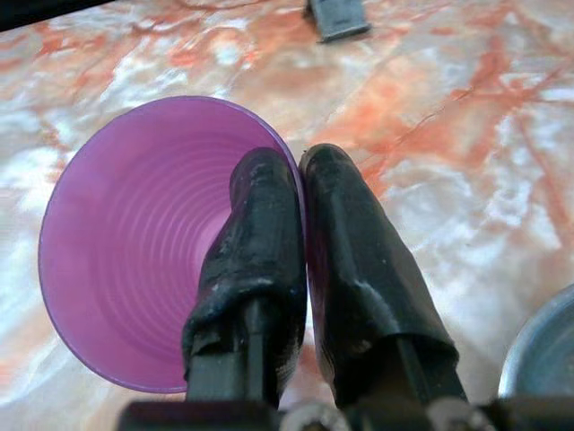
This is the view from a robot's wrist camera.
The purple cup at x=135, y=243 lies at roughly 12.6 centimeters from the camera.
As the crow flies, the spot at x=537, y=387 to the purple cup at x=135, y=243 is 20.2 centimeters.
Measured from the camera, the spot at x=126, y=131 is 11.1 centimeters away.
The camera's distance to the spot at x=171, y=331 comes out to 12.1 centimeters.
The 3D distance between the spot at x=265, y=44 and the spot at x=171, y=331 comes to 41.8 centimeters.
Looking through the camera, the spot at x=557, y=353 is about 19.3 centimeters away.
